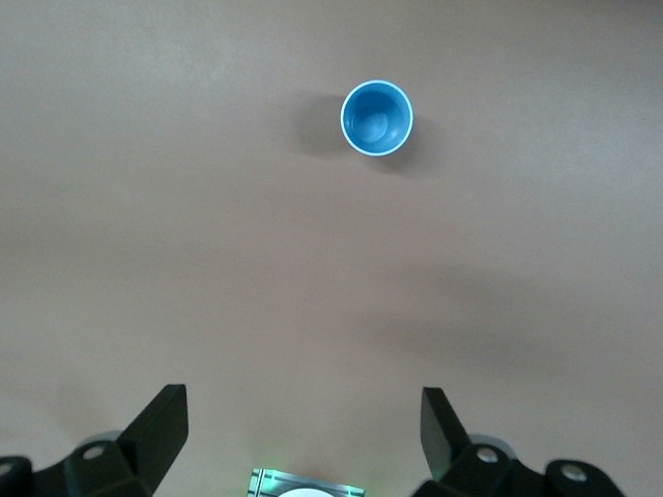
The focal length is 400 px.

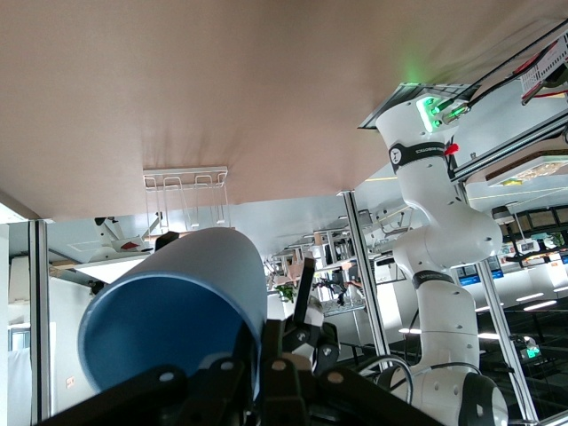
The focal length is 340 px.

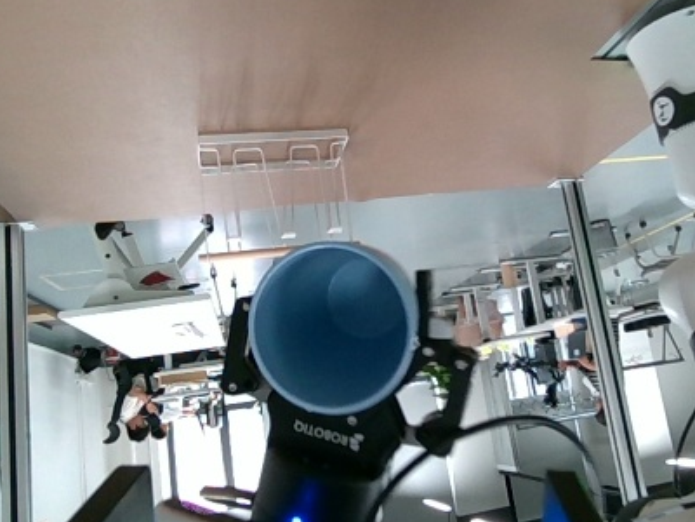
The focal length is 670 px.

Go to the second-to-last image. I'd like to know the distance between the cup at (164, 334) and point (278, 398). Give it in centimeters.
It's about 11.1 cm.

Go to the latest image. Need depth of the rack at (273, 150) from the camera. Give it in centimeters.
It's 107.6 cm away.

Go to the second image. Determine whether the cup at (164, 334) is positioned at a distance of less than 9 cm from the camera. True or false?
False.

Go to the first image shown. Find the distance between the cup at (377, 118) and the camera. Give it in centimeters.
Maybe 52.9 cm.

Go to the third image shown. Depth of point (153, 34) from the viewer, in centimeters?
The depth is 72.5 cm.

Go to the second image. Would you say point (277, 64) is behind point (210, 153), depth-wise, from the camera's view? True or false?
False.

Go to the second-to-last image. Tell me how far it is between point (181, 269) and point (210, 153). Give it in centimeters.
Around 78.3 cm, point to point.

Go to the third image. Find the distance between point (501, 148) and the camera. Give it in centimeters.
122.0 cm, roughly.

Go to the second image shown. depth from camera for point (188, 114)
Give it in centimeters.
About 69.2 cm from the camera.

